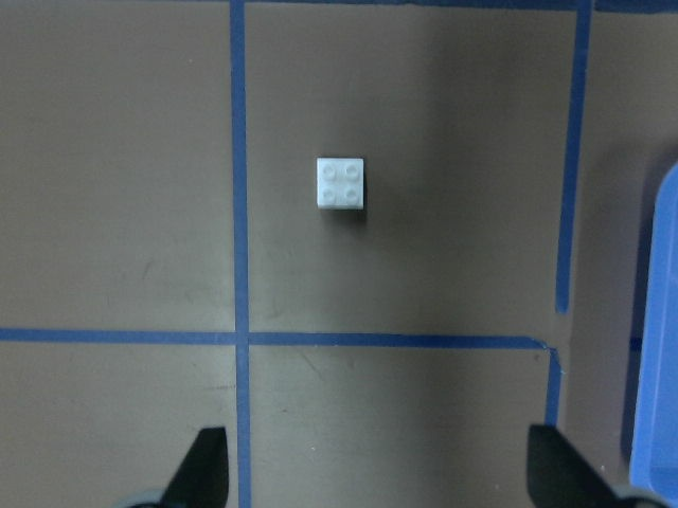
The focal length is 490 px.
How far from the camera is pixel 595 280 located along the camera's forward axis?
14.58 inches

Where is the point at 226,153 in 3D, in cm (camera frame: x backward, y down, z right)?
(-35.9, -7.5, -8.4)

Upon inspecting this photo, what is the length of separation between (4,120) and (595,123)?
428 mm

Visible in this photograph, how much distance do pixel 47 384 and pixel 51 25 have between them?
0.267 metres

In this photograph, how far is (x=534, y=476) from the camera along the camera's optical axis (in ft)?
0.461

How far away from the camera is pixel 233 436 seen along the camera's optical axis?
390mm

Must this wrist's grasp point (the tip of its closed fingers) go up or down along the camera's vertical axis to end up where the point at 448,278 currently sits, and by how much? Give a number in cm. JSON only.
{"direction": "up", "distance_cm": 4.0}

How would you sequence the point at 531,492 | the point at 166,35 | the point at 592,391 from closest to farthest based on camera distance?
the point at 531,492 → the point at 166,35 → the point at 592,391

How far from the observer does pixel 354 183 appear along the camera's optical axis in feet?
1.114

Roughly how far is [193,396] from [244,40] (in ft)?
0.884

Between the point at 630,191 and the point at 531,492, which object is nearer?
the point at 531,492

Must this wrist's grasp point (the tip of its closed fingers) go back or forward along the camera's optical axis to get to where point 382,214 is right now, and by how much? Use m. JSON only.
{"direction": "forward", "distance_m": 0.205}

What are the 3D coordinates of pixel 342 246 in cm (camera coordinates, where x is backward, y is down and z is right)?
(-36.9, -0.8, 0.1)

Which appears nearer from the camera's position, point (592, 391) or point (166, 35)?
point (166, 35)

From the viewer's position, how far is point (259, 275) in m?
0.372

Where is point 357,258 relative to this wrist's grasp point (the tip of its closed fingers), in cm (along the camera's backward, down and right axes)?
(-21.0, -5.5, 0.0)

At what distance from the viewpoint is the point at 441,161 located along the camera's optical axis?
0.360 metres

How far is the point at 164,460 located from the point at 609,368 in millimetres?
357

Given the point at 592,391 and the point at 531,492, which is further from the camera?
the point at 592,391

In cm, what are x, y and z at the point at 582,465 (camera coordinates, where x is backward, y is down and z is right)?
(-12.0, 5.1, 5.9)

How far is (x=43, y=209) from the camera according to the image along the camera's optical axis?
0.364 meters

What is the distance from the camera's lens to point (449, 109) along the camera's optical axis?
355 mm

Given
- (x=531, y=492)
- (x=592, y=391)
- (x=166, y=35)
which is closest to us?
(x=531, y=492)

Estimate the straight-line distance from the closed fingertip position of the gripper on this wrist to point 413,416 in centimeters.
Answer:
24.2

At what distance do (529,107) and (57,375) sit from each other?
410 mm

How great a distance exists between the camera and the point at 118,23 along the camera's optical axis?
0.346 metres

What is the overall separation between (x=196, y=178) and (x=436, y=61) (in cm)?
19.3
